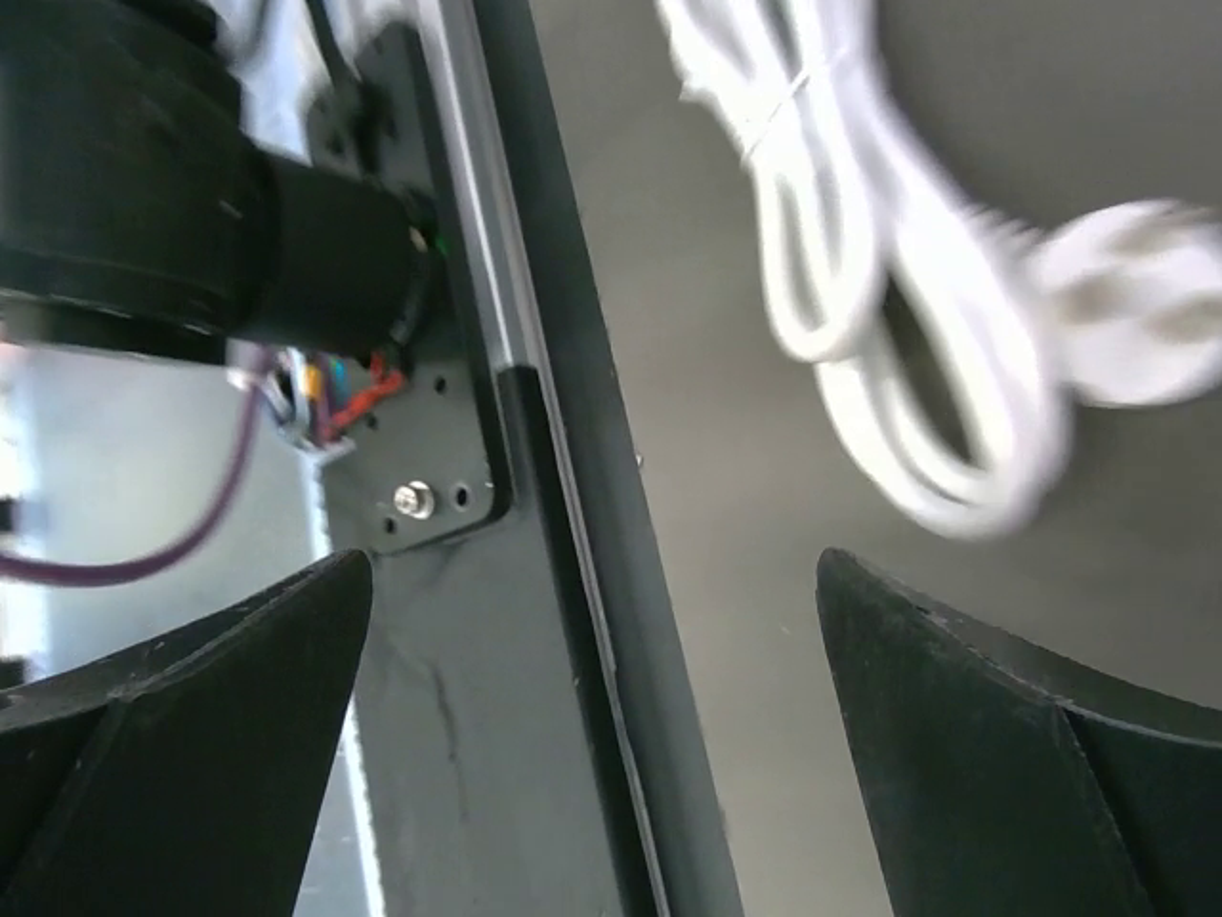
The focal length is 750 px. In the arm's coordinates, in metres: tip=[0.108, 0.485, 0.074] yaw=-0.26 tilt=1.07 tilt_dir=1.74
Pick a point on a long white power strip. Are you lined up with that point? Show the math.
Long white power strip: pixel (1104, 306)
Where the gripper would land if it went straight down: (736, 551)
Offset right in the image: about 0.086 m
Offset up in the image: about 0.048 m
Image right, in the arm's axes = (cos(yaw), sin(yaw)) = (cos(-0.26), sin(-0.26)) = (0.966, -0.257)
Image up, in the arm's axes = (-sin(yaw), cos(yaw)) = (0.257, 0.966)
Move = offset right * image right + offset up * image up = 0.086 * (0.966, -0.257) + 0.048 * (0.257, 0.966) = (0.095, 0.024) m
Goal = tip + move = (0.108, 0.485) + (0.095, 0.024) = (0.203, 0.509) m
Distance to move = sqrt(0.095^2 + 0.024^2) = 0.098 m
Lined up (within 0.02 m)? 0.098 >= 0.02, so no
